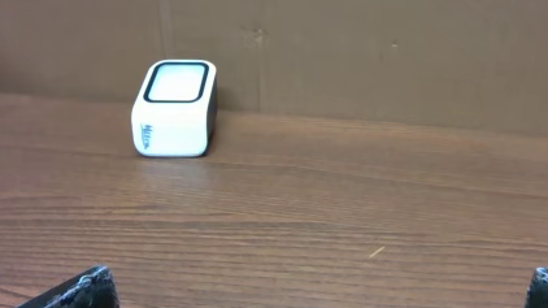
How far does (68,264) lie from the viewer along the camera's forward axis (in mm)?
379

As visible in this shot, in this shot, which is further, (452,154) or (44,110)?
(44,110)

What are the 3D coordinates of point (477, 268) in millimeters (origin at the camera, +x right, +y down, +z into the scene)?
(175, 99, 349)

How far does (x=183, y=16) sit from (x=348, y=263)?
445 mm

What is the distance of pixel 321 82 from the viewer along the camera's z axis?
2.045 feet

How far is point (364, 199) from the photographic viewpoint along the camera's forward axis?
0.45 meters

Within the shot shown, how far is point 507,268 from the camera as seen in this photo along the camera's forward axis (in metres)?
0.35

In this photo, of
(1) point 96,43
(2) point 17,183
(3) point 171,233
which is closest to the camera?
(3) point 171,233

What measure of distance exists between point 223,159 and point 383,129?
236 millimetres

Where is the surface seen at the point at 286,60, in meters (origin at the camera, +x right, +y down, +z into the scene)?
(0.020, -0.139, 0.622)

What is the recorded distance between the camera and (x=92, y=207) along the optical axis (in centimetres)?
45.3

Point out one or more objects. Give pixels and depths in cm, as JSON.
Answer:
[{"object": "brown cardboard wall", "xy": [427, 8], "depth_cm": 53.8}, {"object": "scanner", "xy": [177, 108], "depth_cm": 52.2}]

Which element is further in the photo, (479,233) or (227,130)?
(227,130)

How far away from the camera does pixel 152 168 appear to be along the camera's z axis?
52.0 cm

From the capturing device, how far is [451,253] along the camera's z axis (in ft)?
1.20

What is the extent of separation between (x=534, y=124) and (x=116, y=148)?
58.1cm

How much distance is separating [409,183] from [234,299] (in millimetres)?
243

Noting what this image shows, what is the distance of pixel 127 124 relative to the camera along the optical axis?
63.6 centimetres
